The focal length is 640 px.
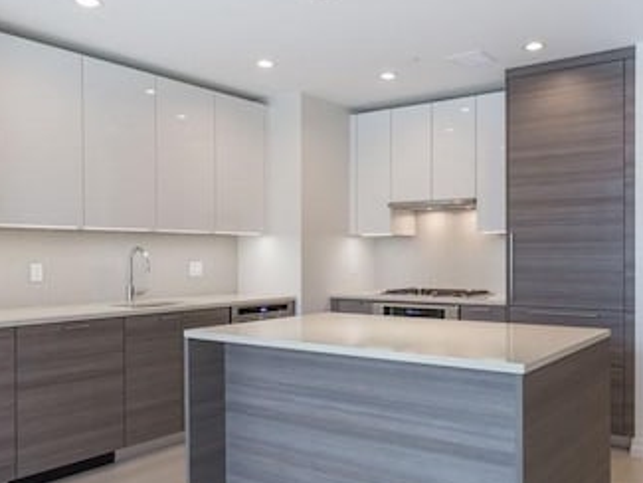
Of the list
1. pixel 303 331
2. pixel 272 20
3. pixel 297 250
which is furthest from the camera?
pixel 297 250

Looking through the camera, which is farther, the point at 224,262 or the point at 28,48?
the point at 224,262

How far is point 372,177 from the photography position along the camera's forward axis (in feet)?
17.1

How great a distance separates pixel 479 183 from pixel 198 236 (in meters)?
2.13

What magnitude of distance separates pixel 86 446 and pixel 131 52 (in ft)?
7.46

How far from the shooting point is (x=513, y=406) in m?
1.99

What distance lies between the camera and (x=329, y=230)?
16.8 feet

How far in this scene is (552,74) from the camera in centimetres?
396

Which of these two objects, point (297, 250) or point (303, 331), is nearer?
point (303, 331)

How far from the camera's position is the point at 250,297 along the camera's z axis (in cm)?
458

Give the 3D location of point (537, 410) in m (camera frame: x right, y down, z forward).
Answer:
(0.68, 0.53, 1.91)

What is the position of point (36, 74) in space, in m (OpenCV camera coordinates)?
(-1.53, -0.90, 3.71)

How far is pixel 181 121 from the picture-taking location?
4.47 m

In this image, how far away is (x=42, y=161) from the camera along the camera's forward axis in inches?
147

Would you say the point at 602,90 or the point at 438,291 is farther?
the point at 438,291

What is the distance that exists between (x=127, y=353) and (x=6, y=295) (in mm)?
779

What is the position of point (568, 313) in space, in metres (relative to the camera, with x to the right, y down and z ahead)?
(1.55, 0.45, 3.83)

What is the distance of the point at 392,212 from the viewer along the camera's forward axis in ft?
16.8

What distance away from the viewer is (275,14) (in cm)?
332

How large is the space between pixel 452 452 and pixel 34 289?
9.38ft

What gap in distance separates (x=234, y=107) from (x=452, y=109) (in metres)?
1.61

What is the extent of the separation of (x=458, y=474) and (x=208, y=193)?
302 centimetres

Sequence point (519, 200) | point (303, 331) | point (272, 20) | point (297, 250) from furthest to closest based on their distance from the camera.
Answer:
point (297, 250) → point (519, 200) → point (272, 20) → point (303, 331)
